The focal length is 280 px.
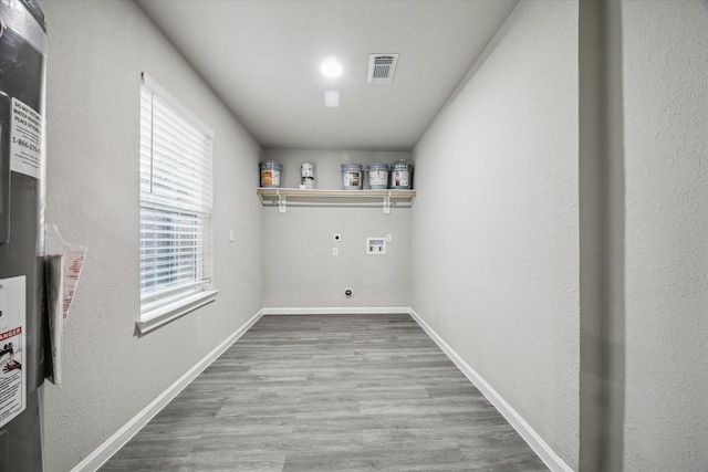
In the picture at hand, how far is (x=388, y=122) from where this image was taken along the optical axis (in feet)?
9.78

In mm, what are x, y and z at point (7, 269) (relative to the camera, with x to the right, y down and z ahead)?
(-651, 62, 517)

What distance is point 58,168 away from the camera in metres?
1.10

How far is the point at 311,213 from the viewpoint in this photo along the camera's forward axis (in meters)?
3.92

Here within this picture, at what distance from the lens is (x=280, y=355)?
8.22 feet

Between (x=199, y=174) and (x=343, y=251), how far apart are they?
7.11 ft

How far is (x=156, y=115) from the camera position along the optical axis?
5.72ft

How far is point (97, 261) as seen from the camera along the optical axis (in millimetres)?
1284

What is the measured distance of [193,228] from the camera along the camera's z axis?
2.21 m

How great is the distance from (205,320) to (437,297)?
215 centimetres

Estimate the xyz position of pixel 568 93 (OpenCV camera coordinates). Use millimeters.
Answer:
(910, -606, 1171)

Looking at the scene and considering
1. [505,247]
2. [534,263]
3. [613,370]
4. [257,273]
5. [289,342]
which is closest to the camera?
[613,370]

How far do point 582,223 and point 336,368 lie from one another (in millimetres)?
1911

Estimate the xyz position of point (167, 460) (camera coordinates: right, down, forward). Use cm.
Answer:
(-89, 107, 132)

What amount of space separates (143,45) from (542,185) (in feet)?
7.49

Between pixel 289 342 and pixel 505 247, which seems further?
pixel 289 342

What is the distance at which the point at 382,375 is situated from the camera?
213 centimetres

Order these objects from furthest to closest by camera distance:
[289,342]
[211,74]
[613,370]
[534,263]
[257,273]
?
[257,273]
[289,342]
[211,74]
[534,263]
[613,370]

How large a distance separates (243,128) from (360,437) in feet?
10.2

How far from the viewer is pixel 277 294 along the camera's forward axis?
392cm

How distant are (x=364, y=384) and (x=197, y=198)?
194 centimetres

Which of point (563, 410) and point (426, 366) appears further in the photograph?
point (426, 366)

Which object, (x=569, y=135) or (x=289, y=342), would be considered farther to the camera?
(x=289, y=342)
